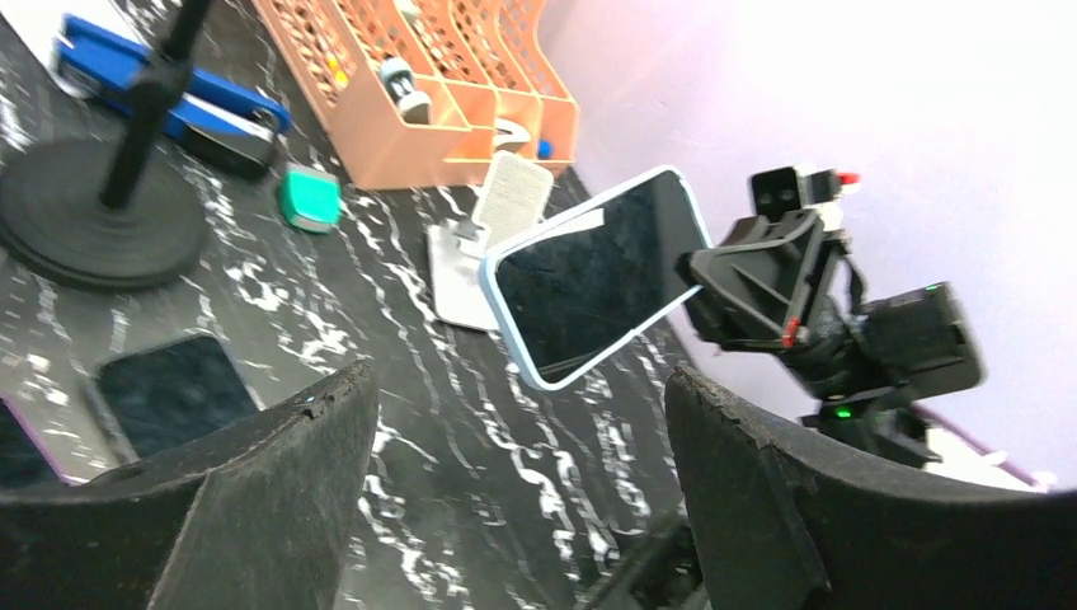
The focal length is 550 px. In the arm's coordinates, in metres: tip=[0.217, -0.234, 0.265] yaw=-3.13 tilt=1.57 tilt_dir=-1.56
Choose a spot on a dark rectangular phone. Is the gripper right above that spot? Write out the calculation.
Dark rectangular phone: at (28, 470)
Spot straight below the gripper: (221, 569)
Gap right in the picture ~ -0.100 m
Gap up in the picture ~ 0.026 m
Picture right, in the arm's axes = (cos(yaw), sin(yaw)) = (cos(-3.13), sin(-3.13)) = (-1.000, -0.012)
Picture up, in the arm's axes = (-sin(yaw), cos(yaw)) = (0.012, -1.000)
Move = gap right * picture right + gap up * picture up = -0.100 * (-1.000, -0.012) + 0.026 * (0.012, -1.000) = (0.100, -0.025) m
Goal = tip + move = (0.217, -0.234) + (0.100, -0.025) = (0.317, -0.259) m
Distance to move = sqrt(0.100**2 + (-0.025)**2) = 0.103 m
Lined up (within 0.02 m)? 0.103 >= 0.02, so no
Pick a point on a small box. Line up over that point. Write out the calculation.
Small box: at (307, 184)
Spot straight below the gripper: (221, 569)
Gap right in the picture ~ -0.036 m (measured in the arm's xy plane; from this camera angle, the point appears right of the landing spot)
Gap up in the picture ~ 0.282 m
Picture right, in the arm's axes = (cos(yaw), sin(yaw)) = (cos(-3.13), sin(-3.13)) = (-1.000, -0.012)
Picture up, in the arm's axes = (-sin(yaw), cos(yaw)) = (0.012, -1.000)
Move = gap right * picture right + gap up * picture up = -0.036 * (-1.000, -0.012) + 0.282 * (0.012, -1.000) = (0.039, -0.282) m
Goal = tip + move = (0.217, -0.234) + (0.039, -0.282) = (0.256, -0.516) m
Distance to move = sqrt(0.039**2 + (-0.282)**2) = 0.285 m
Already lined up (within 0.02 m)? 0.285 >= 0.02, so no
